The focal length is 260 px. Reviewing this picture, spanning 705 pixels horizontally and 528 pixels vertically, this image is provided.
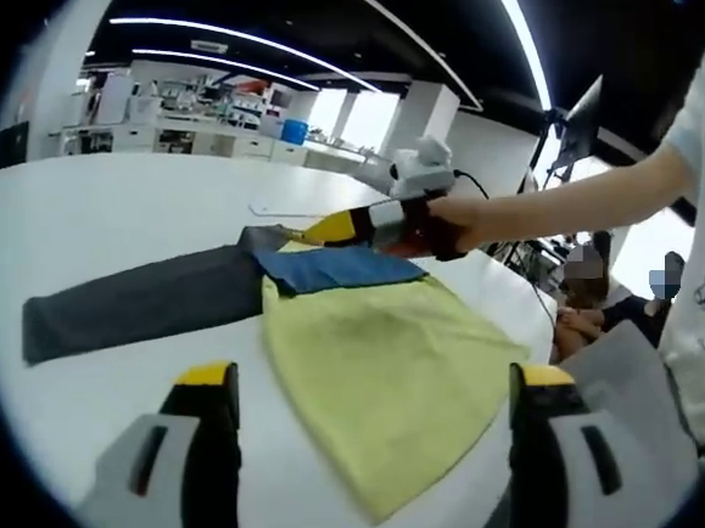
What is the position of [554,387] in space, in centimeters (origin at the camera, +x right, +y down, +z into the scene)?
(8.3, 5.3, 7.3)

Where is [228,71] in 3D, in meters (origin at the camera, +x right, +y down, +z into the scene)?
(-3.225, -4.731, 4.475)

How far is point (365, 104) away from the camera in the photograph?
5.41m

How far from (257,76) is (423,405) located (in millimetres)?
7377

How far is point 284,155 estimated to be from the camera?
7.769ft

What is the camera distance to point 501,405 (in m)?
0.24

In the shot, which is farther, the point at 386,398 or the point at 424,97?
the point at 424,97

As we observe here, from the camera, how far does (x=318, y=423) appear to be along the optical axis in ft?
0.58

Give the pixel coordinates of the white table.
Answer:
(108, 217)

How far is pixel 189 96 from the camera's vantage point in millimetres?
3750

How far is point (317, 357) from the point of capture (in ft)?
0.79

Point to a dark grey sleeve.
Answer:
(144, 302)

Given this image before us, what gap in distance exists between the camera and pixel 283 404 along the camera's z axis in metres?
0.18

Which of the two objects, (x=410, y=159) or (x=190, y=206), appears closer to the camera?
(x=410, y=159)

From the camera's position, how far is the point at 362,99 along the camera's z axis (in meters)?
5.46

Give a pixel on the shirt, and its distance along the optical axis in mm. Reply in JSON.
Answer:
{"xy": [375, 363], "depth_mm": 257}

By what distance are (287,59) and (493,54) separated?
15.178 feet

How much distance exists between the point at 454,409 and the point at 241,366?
0.21 metres

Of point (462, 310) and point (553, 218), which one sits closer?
point (553, 218)

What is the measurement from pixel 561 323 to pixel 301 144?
279.9cm
